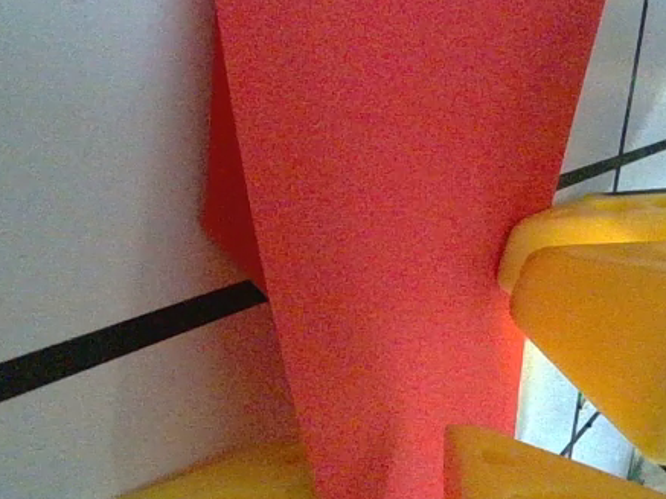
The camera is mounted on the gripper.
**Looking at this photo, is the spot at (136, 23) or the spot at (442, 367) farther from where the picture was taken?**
spot at (442, 367)

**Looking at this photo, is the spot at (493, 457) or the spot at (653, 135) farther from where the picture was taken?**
spot at (653, 135)

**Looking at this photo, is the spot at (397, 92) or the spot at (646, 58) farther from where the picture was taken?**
spot at (646, 58)

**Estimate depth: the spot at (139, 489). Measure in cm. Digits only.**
7.4

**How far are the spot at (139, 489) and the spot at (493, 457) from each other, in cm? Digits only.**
4.4

